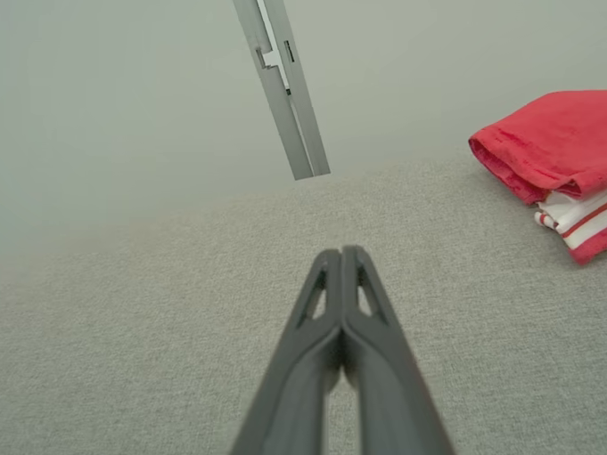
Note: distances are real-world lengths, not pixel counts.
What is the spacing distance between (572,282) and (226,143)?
2.338 feet

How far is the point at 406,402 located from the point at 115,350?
32.1 cm

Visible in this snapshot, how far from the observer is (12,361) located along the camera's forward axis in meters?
0.368

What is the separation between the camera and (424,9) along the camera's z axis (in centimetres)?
69.3

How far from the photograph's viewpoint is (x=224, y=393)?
0.269m

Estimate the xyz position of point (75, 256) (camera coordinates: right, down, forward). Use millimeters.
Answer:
(-263, 34, 521)

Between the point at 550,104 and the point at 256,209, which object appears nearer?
the point at 550,104

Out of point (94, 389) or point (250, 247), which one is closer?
point (94, 389)

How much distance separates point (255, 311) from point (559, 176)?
0.235 metres

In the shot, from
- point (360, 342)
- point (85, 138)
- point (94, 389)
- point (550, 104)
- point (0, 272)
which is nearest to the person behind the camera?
point (360, 342)

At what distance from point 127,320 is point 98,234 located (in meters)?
0.244

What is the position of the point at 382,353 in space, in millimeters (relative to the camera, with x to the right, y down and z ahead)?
(13, 21, 71)

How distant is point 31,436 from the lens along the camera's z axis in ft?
0.956

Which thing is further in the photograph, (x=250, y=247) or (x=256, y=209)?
(x=256, y=209)

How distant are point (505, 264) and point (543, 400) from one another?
0.103 m

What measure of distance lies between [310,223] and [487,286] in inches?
7.14

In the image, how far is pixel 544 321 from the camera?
0.787 feet

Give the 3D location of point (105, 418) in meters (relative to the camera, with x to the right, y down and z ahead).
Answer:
(-0.124, 0.121, 0.282)

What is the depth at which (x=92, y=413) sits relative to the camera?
0.952 feet

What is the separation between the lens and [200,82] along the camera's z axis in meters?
0.814

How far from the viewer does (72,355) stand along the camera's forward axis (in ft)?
1.135

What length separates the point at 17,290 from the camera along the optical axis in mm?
486

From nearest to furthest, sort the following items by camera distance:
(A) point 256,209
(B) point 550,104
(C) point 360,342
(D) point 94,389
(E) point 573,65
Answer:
(C) point 360,342
(D) point 94,389
(B) point 550,104
(A) point 256,209
(E) point 573,65
